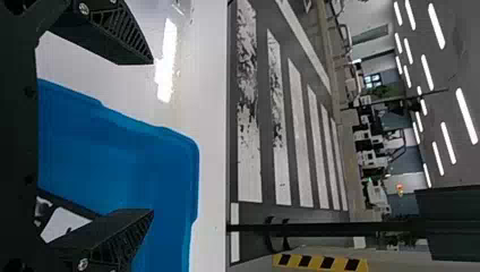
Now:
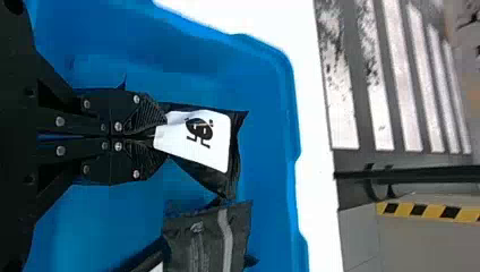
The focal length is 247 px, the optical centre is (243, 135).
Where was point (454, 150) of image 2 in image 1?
[336, 207]
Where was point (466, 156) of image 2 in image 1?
[345, 213]
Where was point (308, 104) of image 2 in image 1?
[211, 173]
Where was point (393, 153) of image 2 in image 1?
[289, 208]
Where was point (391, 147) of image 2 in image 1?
[288, 203]
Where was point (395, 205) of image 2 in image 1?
[288, 257]
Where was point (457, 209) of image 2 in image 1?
[332, 259]
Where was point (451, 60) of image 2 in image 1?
[335, 133]
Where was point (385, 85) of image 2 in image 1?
[287, 148]
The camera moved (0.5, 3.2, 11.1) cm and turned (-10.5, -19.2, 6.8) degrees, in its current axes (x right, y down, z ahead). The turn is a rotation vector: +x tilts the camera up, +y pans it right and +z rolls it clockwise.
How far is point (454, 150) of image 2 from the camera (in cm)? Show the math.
In image 1: (336, 207)
Lens distortion: small
Without the rotation = (336, 207) rotated by (10.5, 19.2, -6.8) degrees = (450, 151)
Disparity in x = 450 − 454 = -4 px, too small to triangulate
Depth ≈ 398.4 cm
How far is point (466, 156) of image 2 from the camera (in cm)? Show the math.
In image 1: (345, 213)
Lens distortion: small
Without the rotation = (345, 213) rotated by (10.5, 19.2, -6.8) degrees = (463, 157)
Disparity in x = 463 − 466 = -3 px, too small to triangulate
Depth ≈ 444.4 cm
